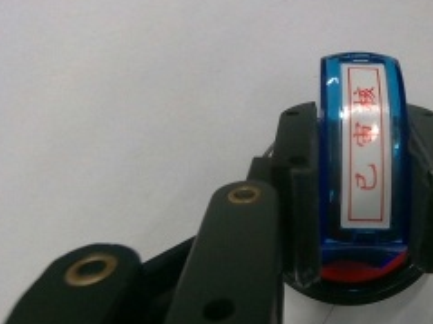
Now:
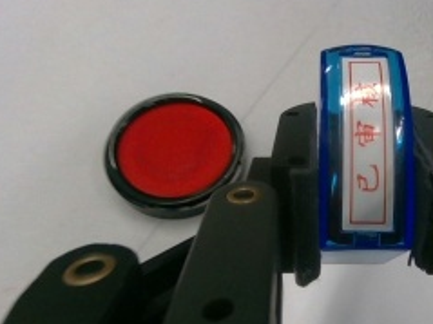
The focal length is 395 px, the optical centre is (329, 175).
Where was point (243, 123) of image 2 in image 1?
hidden
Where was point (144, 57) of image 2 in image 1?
[272, 50]
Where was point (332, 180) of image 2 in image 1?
moved
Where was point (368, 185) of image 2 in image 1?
moved
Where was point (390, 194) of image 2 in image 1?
moved
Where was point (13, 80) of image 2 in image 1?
[109, 92]
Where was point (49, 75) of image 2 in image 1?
[153, 82]
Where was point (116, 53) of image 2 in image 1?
[236, 45]
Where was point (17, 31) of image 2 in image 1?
[106, 19]
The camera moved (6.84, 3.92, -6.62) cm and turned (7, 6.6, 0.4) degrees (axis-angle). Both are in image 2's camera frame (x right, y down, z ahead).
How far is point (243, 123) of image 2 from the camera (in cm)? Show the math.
In image 1: hidden, so can't triangulate
Depth ≈ 22.5 cm
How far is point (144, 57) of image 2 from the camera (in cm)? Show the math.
In image 1: (272, 50)
Lens distortion: small
With the camera's turn undone = (272, 50) rotated by (-7, -6.6, -0.4) degrees = (226, 100)
Disparity in x = 226 - 144 = 82 px
Pixels from centre = 226 - 329 = -103 px
Depth = (focal length * move right - pixels from centre * move ahead) / disparity = (395 * 6.84 - (-103) * (-6.62)) / 82 = (2701.8 - 681.86) / 82 = 2019.94 / 82 = 24.6 cm
